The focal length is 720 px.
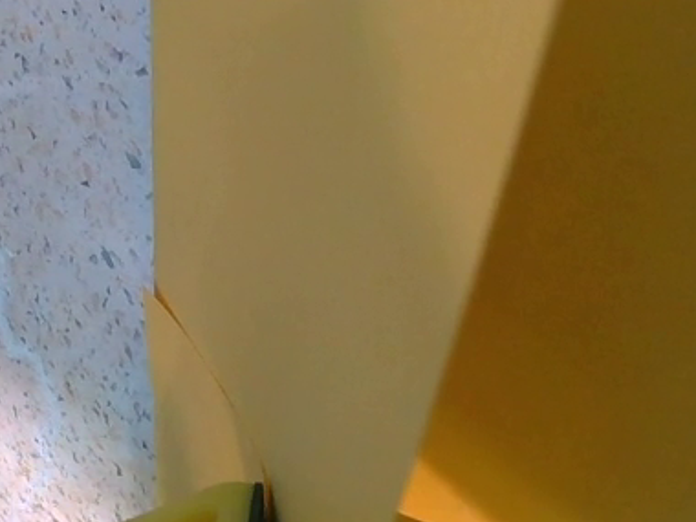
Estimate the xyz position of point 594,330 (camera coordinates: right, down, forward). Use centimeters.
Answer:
(2.6, 0.7, 8.1)

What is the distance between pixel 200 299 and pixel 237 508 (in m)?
0.05

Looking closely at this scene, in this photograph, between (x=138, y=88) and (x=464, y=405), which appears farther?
(x=138, y=88)

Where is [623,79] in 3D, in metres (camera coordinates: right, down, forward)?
(0.026, -0.017, 0.071)

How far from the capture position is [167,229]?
12.8 centimetres

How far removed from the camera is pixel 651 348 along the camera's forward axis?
78mm

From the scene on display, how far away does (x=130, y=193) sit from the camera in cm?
13.3

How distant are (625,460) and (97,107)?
104mm

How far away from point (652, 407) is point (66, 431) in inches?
6.20

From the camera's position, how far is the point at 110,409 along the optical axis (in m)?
0.17

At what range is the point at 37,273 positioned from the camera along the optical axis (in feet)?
0.56

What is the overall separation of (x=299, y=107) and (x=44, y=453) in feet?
0.53

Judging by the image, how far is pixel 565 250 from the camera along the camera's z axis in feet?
0.26

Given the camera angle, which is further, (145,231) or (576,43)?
(145,231)

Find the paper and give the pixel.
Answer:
(348, 173)

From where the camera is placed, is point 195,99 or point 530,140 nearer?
point 530,140

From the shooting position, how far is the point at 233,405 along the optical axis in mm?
123

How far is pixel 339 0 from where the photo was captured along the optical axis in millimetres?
86
